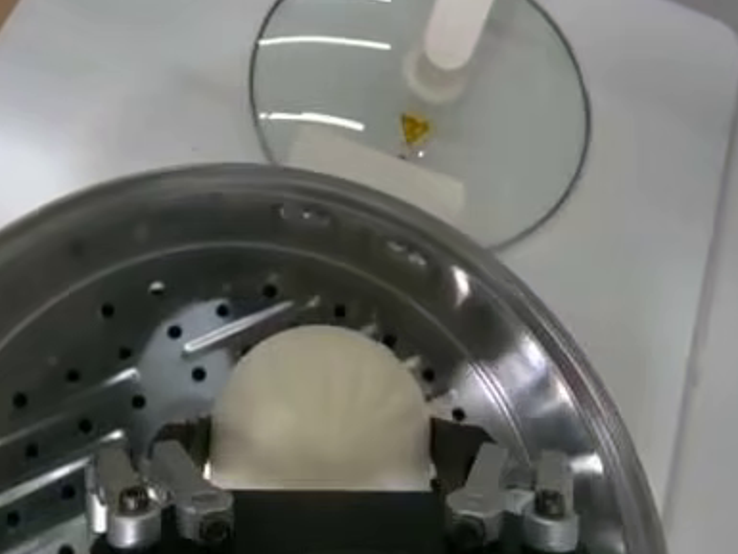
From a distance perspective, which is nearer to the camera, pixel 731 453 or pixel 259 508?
pixel 259 508

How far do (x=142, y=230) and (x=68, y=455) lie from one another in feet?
0.34

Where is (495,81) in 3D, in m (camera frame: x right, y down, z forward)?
(0.106, -0.167, 0.556)

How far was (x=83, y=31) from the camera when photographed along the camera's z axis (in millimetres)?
490

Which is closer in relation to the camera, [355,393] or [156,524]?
[156,524]

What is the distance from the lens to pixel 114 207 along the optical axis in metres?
0.23

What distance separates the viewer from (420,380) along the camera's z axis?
0.30 m

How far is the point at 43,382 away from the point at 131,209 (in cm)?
9.5

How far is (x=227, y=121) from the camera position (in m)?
0.49

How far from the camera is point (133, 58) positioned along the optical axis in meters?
0.49

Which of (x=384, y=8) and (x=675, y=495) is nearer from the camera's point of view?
(x=675, y=495)

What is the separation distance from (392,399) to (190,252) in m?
0.13

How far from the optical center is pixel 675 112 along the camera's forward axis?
58.3 centimetres

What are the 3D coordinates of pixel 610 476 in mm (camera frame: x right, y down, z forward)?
(83, 70, 231)

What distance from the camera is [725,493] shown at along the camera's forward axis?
0.42 metres

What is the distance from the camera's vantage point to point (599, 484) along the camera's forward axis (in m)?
0.23

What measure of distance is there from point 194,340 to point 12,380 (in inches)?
3.25

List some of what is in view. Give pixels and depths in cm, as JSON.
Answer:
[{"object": "held bun", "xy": [317, 411], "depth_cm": 22.2}]
